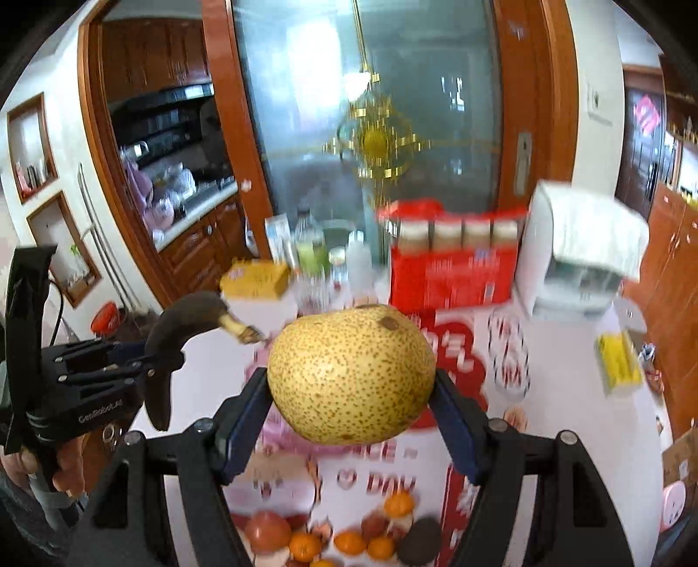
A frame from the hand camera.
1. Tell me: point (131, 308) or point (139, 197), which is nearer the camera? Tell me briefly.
Looking at point (131, 308) and point (139, 197), what sits nearer the lens is point (139, 197).
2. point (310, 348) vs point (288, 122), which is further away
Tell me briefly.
Out of point (310, 348) and point (288, 122), the one further from the camera is point (288, 122).
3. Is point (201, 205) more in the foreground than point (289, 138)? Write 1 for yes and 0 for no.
0
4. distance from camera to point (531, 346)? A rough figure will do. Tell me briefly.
The camera is separated from point (531, 346) by 459 mm.
